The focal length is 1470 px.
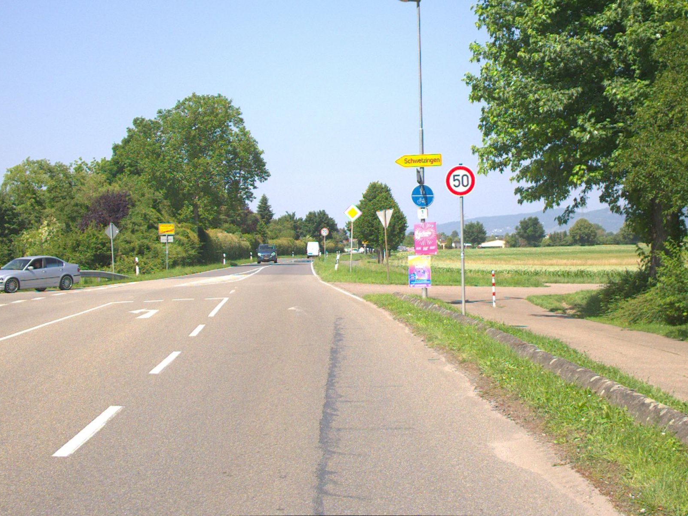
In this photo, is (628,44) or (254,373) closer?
(254,373)

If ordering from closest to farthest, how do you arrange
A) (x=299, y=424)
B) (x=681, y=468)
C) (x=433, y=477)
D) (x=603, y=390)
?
(x=681, y=468) → (x=433, y=477) → (x=299, y=424) → (x=603, y=390)

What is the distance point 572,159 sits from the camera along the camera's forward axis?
32.3 m

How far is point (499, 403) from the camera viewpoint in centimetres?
1329

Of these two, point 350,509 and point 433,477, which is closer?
point 350,509

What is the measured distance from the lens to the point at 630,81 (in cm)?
3109

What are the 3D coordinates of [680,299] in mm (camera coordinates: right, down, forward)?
(6601, 806, 28886)

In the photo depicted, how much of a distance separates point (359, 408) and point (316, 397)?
78 cm

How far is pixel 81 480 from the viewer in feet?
29.9

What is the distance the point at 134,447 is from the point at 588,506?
11.8ft

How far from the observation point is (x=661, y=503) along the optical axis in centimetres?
781

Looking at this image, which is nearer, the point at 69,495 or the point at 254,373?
the point at 69,495

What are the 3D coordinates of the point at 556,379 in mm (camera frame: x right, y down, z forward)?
(2007, 1135, 13919)

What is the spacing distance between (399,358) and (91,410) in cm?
597

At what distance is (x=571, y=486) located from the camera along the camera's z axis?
8.86 metres

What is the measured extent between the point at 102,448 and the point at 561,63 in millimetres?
22581

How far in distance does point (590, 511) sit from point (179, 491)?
238 centimetres

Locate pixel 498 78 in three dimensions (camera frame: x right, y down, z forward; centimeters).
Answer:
(342, -395, 3261)

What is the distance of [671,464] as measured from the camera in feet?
29.0

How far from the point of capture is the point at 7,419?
12.0 metres

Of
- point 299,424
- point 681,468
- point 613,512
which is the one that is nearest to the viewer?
point 613,512

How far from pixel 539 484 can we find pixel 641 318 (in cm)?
2245

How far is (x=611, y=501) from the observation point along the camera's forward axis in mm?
8374
